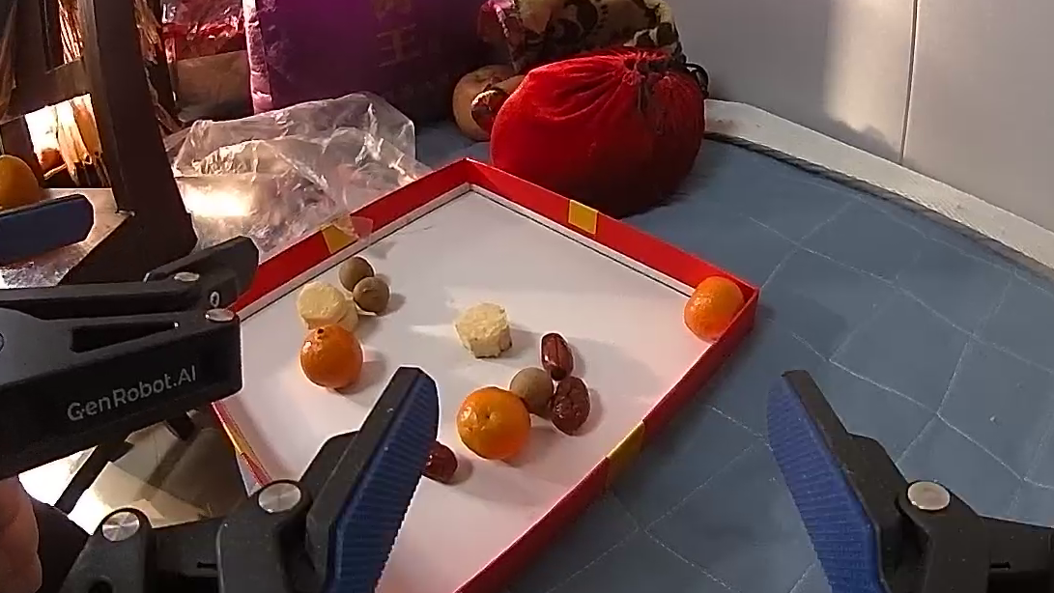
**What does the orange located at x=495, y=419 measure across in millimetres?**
roughly 34 millimetres

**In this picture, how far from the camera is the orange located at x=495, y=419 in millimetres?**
roughly 255 millimetres

